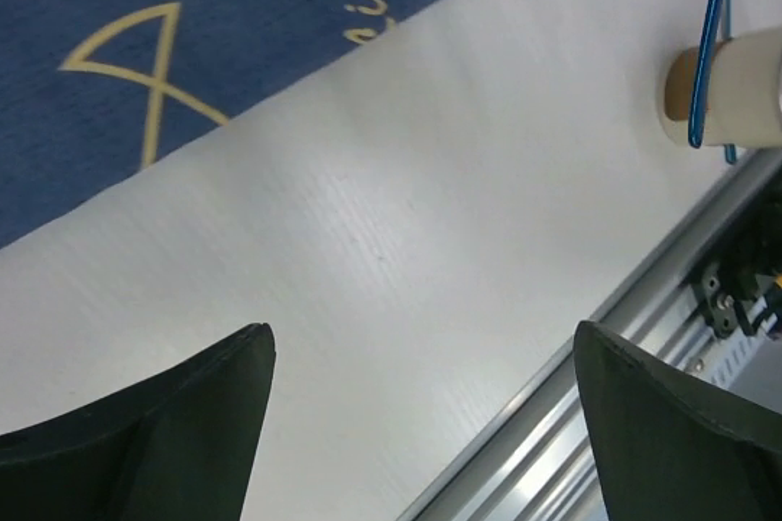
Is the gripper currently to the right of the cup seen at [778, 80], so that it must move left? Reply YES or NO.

NO

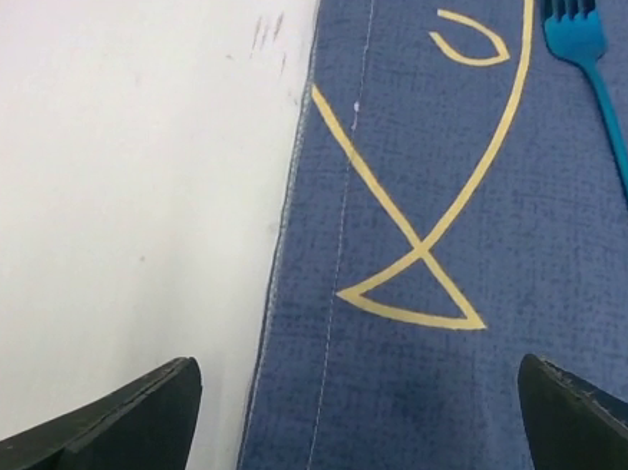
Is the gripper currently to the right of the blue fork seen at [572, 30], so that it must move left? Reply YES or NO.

NO

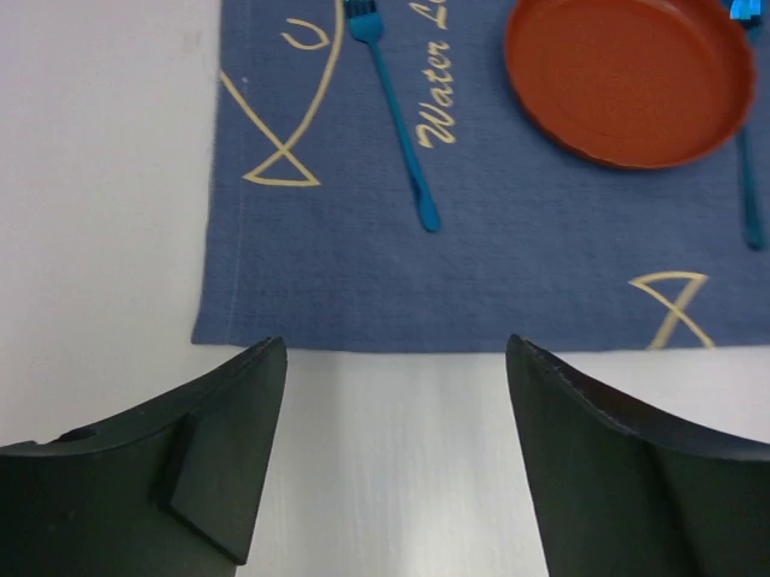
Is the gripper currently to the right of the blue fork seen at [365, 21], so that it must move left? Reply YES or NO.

YES

